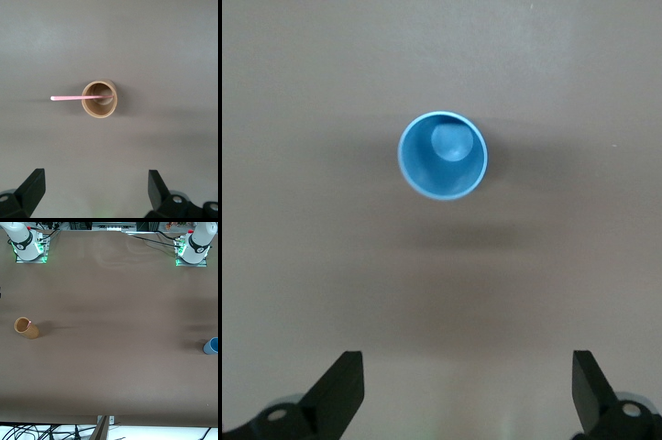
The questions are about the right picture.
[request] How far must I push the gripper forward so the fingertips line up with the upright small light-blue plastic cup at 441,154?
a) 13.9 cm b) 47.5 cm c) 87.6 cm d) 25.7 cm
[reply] d
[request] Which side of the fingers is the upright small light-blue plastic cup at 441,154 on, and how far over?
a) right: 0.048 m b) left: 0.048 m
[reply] b
